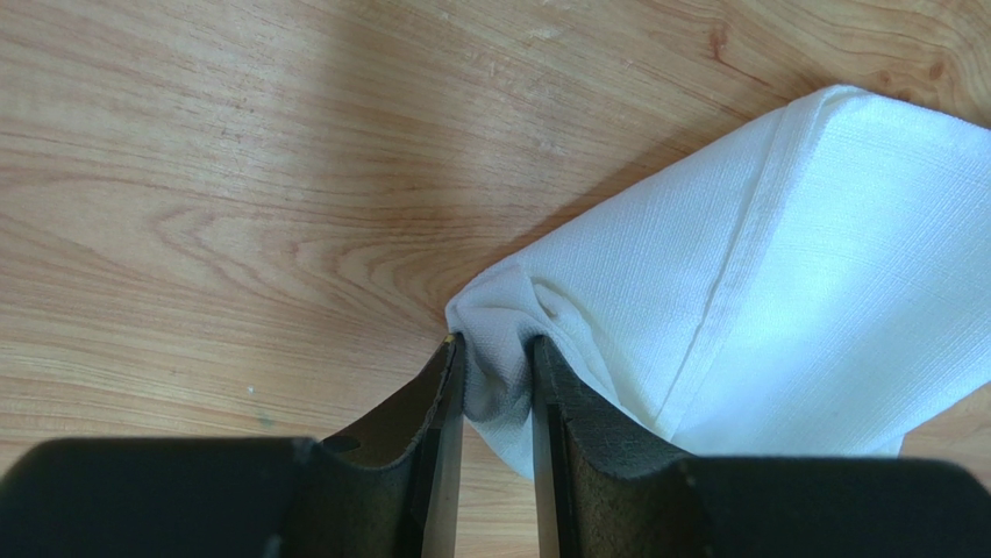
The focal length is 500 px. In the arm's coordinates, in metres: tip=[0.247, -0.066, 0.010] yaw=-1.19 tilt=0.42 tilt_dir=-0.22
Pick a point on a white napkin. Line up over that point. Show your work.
White napkin: pixel (758, 299)
Going straight down, the gripper lands at: (499, 345)
Offset right in the picture ≈ 0.097 m
Offset up in the picture ≈ -0.002 m
Picture right, in the arm's axes = (cos(yaw), sin(yaw)) = (cos(-1.19), sin(-1.19)) = (0.372, -0.928)
Picture up, in the arm's axes = (-sin(yaw), cos(yaw)) = (0.928, 0.372)
Move = offset right × picture right + offset up × picture up = 0.097 × (0.372, -0.928) + (-0.002) × (0.928, 0.372) = (0.034, -0.091) m
Target = tip + move = (0.247, -0.066) + (0.034, -0.091) = (0.281, -0.157) m
Distance to move = √(0.034² + (-0.091)²) = 0.097 m
Lined up before the move (within 0.02 m)? 0.097 ≥ 0.02, so no
